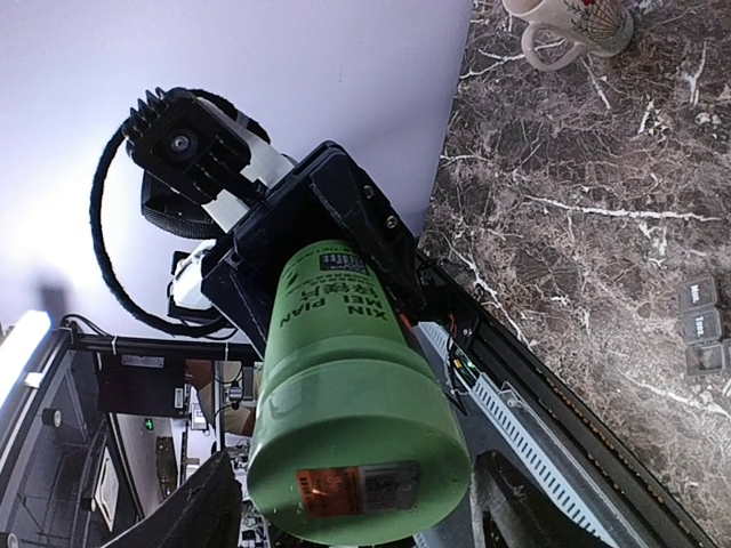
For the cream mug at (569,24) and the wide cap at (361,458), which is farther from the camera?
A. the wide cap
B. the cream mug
B.
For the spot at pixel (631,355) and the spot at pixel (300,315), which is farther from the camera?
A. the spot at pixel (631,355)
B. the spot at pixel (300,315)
A.
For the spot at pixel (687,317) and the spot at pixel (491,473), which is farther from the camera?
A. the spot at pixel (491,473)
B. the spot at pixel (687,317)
B.
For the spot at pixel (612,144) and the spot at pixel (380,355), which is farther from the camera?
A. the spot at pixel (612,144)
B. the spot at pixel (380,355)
A.
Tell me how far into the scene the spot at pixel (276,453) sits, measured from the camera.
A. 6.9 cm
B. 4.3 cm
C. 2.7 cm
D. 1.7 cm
A.
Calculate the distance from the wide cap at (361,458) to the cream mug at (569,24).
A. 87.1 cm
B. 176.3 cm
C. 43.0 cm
C.
